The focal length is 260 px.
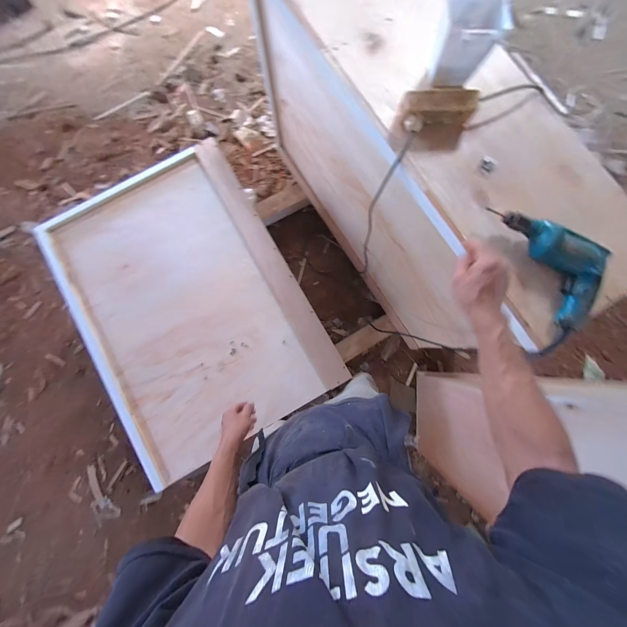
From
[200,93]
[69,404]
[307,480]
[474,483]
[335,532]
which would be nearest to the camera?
[335,532]

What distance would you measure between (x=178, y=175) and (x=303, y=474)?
1.11 metres

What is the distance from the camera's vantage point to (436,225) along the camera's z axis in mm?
598

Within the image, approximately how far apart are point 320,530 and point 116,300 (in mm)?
1024

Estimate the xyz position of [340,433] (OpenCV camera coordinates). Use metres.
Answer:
(0.047, 0.215, 0.471)

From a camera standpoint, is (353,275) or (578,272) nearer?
(578,272)

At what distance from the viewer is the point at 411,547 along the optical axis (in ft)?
0.72

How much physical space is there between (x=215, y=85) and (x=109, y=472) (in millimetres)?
2246

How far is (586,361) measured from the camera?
4.255 feet

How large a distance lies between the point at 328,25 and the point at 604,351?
176.5cm

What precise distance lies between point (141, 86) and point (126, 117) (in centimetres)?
22.3

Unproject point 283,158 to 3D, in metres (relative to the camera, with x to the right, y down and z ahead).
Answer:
(-0.157, -0.802, 1.366)

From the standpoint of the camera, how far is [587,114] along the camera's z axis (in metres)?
1.48

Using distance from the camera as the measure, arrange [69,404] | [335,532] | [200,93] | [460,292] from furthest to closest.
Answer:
[200,93] > [69,404] > [460,292] > [335,532]

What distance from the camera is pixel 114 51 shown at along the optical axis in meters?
1.60

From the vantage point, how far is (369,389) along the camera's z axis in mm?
804

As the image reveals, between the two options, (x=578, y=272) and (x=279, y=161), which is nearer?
(x=578, y=272)

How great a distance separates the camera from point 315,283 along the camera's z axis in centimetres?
139.2

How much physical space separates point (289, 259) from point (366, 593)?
1.32 meters

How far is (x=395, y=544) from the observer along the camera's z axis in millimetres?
223

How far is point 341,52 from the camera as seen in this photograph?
63.1 cm

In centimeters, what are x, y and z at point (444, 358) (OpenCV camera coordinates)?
(65.0, 22.4, 131.6)

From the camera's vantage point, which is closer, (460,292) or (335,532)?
(335,532)
